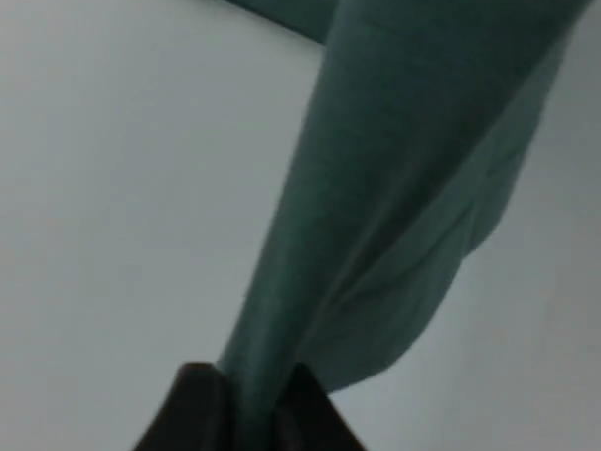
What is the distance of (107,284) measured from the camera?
0.364 meters

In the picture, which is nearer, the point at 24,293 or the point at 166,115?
the point at 166,115

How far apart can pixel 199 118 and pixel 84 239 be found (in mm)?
82

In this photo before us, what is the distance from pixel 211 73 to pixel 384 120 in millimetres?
218

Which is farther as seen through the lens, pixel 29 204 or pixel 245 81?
pixel 29 204

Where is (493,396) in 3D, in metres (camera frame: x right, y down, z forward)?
(0.061, 0.055, 0.295)

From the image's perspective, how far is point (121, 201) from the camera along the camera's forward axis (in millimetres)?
348

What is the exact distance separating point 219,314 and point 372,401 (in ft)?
0.217

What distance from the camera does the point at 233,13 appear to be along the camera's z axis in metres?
0.301

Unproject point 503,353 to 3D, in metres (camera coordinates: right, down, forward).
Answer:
(0.063, 0.040, 0.289)

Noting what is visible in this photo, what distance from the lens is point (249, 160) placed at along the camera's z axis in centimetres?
31.4

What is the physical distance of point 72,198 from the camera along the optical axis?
36.1cm

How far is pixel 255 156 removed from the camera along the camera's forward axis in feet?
1.025

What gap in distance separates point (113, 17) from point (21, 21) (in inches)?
1.87

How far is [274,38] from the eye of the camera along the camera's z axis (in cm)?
29.6

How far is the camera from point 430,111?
102mm

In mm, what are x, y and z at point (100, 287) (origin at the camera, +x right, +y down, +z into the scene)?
(-83, 26, 367)

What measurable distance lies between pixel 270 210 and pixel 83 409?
0.473 feet

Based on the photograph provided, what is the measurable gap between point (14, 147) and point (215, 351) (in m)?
0.122

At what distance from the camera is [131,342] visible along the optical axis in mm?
367

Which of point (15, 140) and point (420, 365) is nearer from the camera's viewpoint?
point (420, 365)
